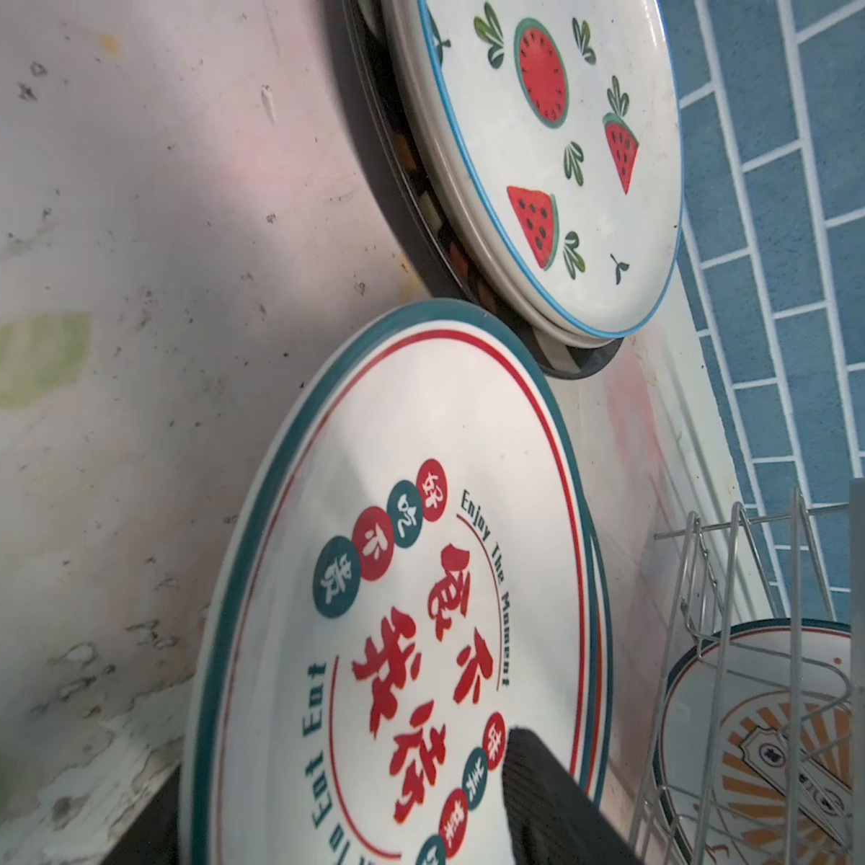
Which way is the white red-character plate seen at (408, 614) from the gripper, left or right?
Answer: right
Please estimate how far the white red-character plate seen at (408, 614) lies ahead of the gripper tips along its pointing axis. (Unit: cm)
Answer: 5.6 cm
